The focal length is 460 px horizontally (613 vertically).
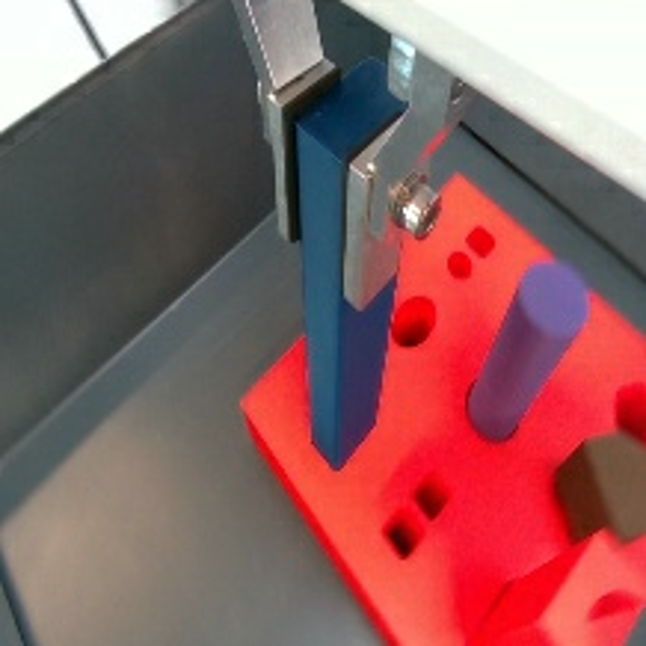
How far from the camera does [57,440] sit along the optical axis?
0.352 meters

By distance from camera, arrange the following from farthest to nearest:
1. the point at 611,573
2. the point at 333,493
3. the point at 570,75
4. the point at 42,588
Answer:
1. the point at 42,588
2. the point at 333,493
3. the point at 611,573
4. the point at 570,75

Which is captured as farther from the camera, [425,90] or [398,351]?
[398,351]

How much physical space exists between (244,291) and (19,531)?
0.217 m

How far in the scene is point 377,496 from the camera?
283mm

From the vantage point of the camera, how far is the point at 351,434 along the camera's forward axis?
0.238 meters

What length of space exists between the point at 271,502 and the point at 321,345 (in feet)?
0.586

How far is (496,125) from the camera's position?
0.454m

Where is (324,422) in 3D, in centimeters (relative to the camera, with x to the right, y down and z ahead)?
(0.1, 3.7, 22.9)

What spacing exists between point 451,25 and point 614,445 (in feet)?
0.748

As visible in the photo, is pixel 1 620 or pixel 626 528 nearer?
pixel 626 528

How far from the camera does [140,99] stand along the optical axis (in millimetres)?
324

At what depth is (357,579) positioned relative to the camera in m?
0.267

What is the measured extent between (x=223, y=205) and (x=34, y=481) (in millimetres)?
220

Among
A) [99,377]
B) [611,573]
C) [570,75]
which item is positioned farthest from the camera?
[99,377]

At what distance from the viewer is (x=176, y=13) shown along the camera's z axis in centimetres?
32.6

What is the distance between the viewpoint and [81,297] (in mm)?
344

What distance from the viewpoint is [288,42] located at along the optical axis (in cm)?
12.6

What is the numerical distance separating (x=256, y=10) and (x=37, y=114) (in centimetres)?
24.0

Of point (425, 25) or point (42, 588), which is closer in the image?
point (425, 25)

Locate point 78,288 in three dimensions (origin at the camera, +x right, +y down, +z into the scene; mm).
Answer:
(-183, -19, 340)

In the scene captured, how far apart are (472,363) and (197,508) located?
0.210 metres

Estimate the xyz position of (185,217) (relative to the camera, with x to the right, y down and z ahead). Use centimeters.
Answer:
(-11.4, -6.5, 38.0)
